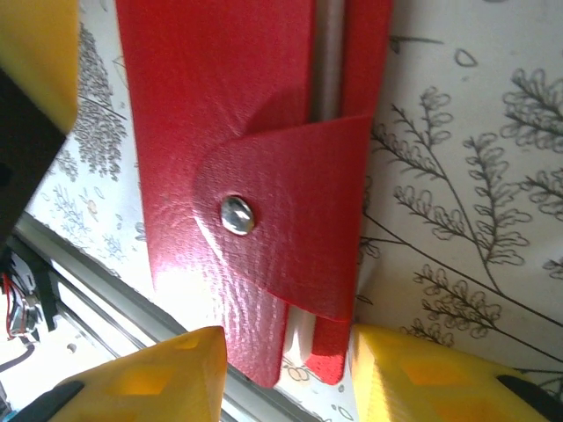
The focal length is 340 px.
**Question:** In this image, is point (475, 196) over 4 cm away from the camera? True or false?
**Answer:** true

**Question:** Find the depth of point (6, 112). Measure in centimeters. Leave out the unit.
**Answer:** 6.4

**Question:** what's the real distance point (39, 77) to point (6, 112)
Measure in centimeters. Leave out the unit.
**Answer:** 0.9

**Question:** Is point (160, 385) nearer than 4 cm to the camera or not? True or false?
**Answer:** false

